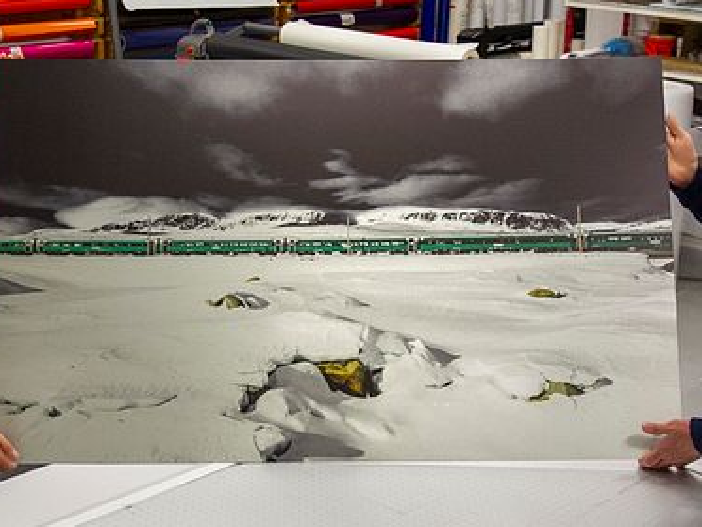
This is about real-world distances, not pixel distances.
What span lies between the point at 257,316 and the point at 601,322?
1.91 feet

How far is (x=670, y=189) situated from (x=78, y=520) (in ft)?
4.03

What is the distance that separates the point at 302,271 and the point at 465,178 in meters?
0.32

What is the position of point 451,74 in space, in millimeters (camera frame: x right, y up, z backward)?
(176, 328, -2160)

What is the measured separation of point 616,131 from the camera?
7.05 feet

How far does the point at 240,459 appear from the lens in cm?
202

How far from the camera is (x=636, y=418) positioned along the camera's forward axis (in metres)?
2.06

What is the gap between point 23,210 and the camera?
2105 millimetres

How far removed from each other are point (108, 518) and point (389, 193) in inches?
28.3

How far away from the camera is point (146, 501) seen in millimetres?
2120

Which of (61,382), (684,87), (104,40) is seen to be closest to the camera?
(61,382)

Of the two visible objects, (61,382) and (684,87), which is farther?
(684,87)

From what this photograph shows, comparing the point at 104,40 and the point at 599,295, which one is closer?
the point at 599,295

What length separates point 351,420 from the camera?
204cm

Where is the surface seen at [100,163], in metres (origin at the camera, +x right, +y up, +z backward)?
(-0.42, 0.17, -2.11)

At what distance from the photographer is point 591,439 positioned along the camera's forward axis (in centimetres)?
203

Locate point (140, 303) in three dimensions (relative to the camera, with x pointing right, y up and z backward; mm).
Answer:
(-353, -67, -2097)

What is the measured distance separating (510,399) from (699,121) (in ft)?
14.7

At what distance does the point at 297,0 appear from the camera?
7.28m

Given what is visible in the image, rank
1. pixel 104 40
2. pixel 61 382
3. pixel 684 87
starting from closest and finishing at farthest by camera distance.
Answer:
pixel 61 382 < pixel 684 87 < pixel 104 40

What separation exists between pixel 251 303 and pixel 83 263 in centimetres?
29

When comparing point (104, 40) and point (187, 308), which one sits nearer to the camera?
point (187, 308)

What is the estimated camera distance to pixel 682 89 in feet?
16.9
